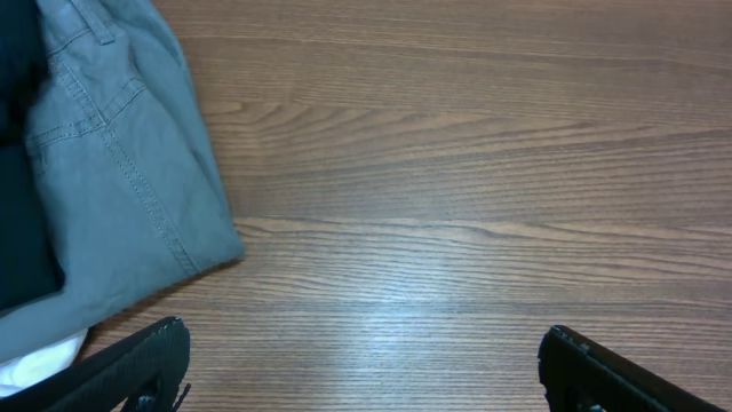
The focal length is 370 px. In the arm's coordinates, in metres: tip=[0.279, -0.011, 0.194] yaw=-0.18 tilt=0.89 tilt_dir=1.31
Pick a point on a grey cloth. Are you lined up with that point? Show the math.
Grey cloth: pixel (130, 190)
Spot straight below the gripper: (337, 364)
Error right in the picture ≈ -0.147 m
Error up in the picture ≈ 0.105 m
Picture right, in the arm's axes = (cos(yaw), sin(yaw)) = (cos(-0.18), sin(-0.18)) = (0.984, -0.179)
Picture up, in the arm's axes = (-sin(yaw), cos(yaw)) = (0.179, 0.984)
Move = error right × picture right + error up × picture up = -0.147 × (0.984, -0.179) + 0.105 × (0.179, 0.984) = (-0.126, 0.130) m
Goal = tip + move = (0.279, -0.011) + (-0.126, 0.130) = (0.153, 0.119) m
Distance to move = √((-0.126)² + 0.130²) = 0.181 m
Lined up (within 0.02 m)? 0.181 ≥ 0.02, so no
